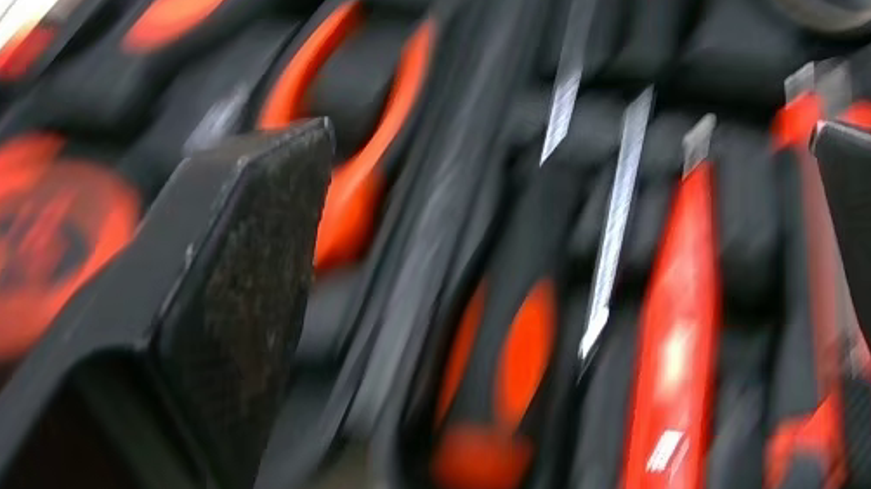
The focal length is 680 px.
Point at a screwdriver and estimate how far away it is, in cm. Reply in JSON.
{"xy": [681, 319], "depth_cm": 17.8}
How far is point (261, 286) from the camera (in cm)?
7.1
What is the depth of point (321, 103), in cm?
21.0
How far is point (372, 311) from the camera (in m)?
0.18
